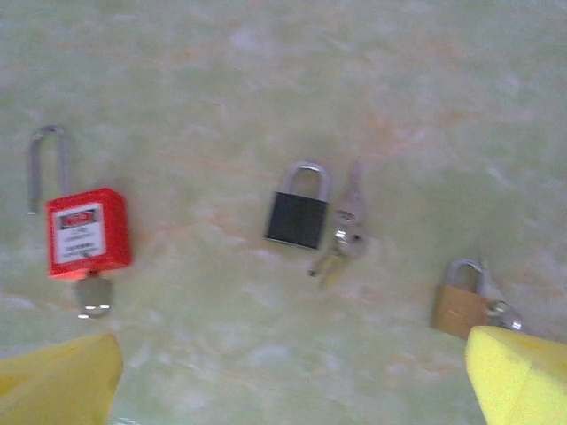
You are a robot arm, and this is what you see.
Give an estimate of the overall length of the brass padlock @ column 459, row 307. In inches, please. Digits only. 1.7
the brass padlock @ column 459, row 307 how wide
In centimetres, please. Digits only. 2.6
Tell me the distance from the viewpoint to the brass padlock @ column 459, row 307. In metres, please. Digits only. 0.182
